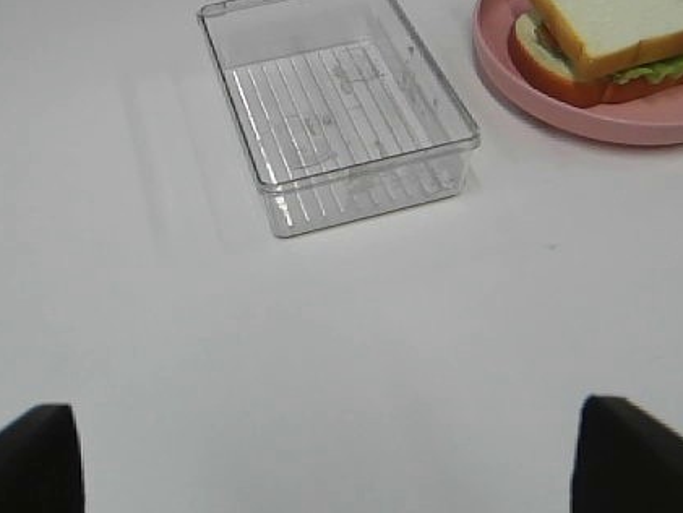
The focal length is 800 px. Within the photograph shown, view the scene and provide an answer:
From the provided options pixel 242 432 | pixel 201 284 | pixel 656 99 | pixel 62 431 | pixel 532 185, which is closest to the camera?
pixel 62 431

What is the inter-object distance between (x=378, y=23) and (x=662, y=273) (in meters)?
0.26

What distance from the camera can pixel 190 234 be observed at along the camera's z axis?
478mm

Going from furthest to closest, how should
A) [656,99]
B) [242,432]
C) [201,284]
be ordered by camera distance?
[656,99] → [201,284] → [242,432]

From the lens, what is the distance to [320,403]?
403mm

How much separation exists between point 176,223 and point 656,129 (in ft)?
0.98

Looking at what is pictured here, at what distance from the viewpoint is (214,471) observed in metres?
0.38

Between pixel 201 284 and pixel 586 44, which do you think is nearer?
pixel 201 284

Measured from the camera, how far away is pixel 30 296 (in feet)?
1.48

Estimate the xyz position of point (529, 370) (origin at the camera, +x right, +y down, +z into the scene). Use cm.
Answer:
(9.6, 5.9, 41.4)

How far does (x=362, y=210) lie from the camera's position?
0.48 metres

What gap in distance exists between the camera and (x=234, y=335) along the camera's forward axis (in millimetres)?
431

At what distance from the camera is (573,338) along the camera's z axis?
0.43m

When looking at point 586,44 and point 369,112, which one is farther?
point 369,112

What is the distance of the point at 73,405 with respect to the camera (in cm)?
40.4

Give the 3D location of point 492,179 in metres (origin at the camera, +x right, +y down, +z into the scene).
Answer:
(0.095, -0.049, 0.505)

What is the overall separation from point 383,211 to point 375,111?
9.7 cm

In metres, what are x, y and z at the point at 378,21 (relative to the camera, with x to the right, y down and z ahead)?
(0.027, -0.168, 0.574)

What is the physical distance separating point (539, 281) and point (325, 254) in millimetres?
122

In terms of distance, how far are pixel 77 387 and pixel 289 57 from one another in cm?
29.5

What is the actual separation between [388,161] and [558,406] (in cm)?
15.9

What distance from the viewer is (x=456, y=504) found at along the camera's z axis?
369mm

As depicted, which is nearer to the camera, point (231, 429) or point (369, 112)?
point (231, 429)
